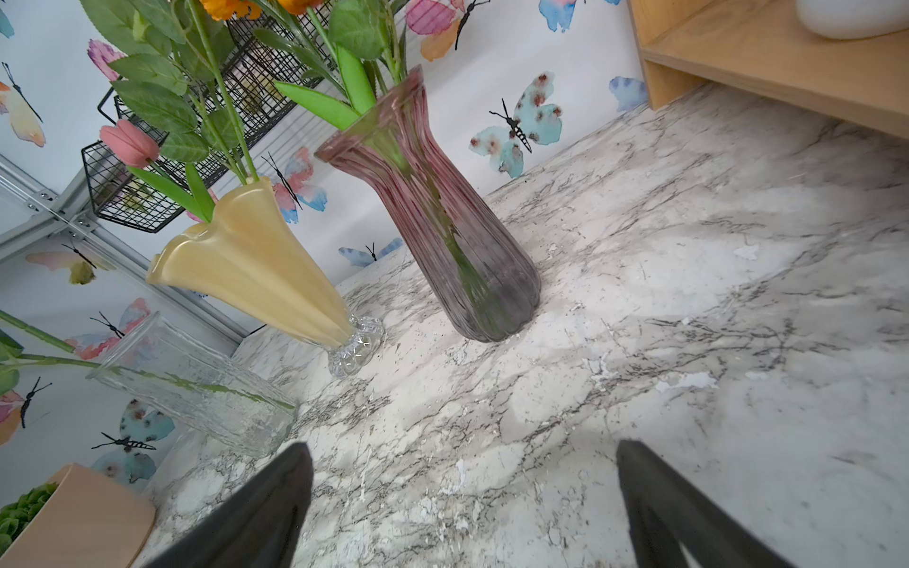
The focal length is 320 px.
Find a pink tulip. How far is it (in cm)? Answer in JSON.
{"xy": [134, 146], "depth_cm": 33.8}
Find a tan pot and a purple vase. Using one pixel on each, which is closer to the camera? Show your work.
Tan pot: pixel (90, 529), depth: about 37.6 cm
Purple vase: pixel (481, 275), depth: about 27.2 cm
Depths: 27.2 < 37.6
Closer to the camera: purple vase
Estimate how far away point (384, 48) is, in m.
0.216
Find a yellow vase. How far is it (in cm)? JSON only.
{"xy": [241, 259], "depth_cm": 30.4}
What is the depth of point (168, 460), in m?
0.560
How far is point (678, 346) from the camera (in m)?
0.219
